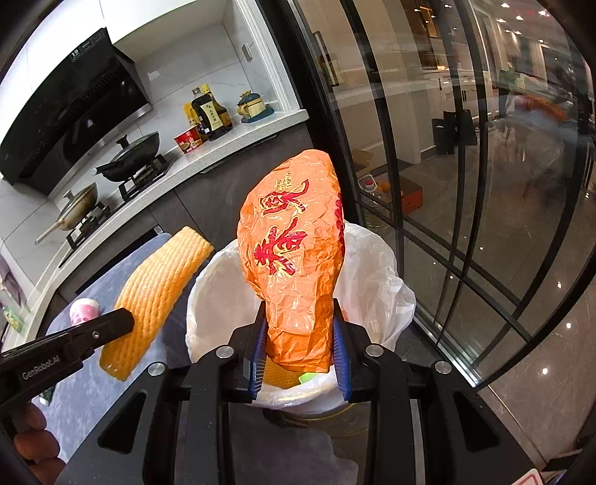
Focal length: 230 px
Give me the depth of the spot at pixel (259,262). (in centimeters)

roughly 11.4 cm

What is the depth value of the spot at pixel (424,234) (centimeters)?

roughly 56.6 cm

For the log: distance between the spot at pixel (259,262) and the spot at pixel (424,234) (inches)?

roughly 22.9 in

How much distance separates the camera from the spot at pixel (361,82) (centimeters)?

roughly 44.6 cm

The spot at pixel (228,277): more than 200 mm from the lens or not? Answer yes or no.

yes

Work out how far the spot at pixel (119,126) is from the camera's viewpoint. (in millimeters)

roughly 809 mm

